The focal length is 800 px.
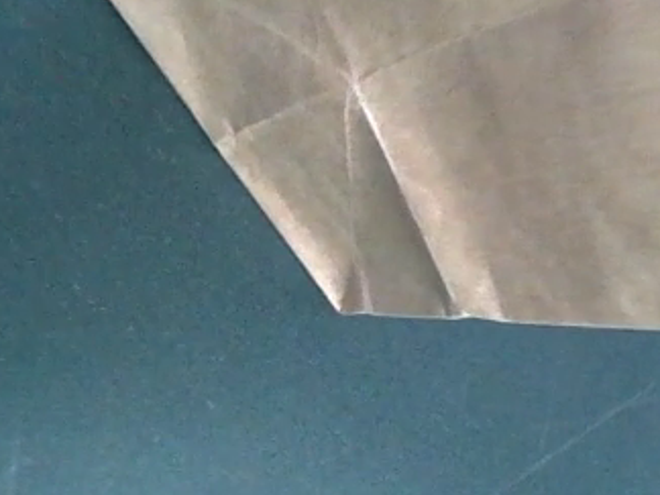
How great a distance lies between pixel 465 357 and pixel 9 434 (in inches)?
5.29

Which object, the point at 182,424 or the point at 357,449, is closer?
the point at 182,424

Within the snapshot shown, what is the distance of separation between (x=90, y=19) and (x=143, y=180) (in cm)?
4.0

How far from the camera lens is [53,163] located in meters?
0.19

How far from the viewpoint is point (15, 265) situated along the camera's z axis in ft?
0.60

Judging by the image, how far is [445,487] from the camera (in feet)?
0.79

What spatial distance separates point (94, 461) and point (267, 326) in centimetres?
5.5

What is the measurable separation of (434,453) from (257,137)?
11.0 centimetres

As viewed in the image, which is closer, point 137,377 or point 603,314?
point 603,314

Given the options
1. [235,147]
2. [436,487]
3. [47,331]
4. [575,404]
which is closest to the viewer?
[47,331]

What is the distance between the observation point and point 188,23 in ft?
0.64

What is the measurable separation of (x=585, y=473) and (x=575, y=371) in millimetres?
36

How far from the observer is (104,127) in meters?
0.20

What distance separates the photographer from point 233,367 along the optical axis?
20.8 centimetres

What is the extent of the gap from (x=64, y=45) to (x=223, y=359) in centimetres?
8.6

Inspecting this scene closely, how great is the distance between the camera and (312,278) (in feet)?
0.73

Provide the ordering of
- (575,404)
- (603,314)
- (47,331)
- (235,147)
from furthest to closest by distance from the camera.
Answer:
(575,404) → (235,147) → (47,331) → (603,314)

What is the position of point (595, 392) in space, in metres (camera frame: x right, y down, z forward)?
(0.094, 0.051, 0.278)

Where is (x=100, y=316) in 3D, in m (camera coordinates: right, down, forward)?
(-0.054, 0.017, 0.191)

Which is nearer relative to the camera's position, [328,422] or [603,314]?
[603,314]

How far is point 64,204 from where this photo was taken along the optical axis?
18.9 centimetres

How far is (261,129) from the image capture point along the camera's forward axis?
0.20 m

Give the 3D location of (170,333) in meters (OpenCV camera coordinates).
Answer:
(-0.040, 0.021, 0.200)
